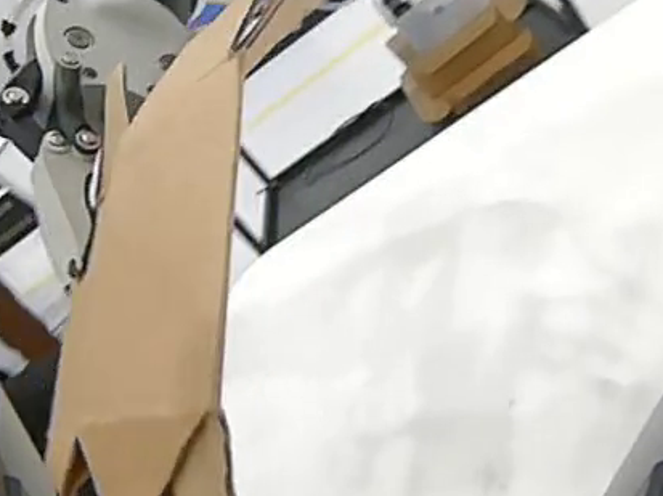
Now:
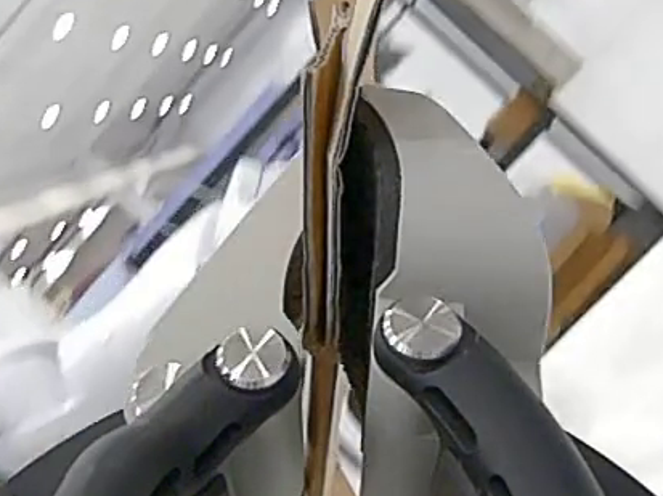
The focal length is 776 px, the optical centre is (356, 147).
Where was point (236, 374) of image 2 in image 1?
moved
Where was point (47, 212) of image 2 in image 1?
out of view
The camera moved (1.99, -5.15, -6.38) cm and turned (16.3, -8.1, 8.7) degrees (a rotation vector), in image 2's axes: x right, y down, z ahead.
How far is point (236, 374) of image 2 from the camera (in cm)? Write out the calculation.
Same point in image 1: it moved, so can't triangulate
Depth ≈ 8.4 cm
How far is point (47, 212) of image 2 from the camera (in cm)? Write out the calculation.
Same point in image 1: out of view, so can't triangulate
Depth ≈ 580.5 cm
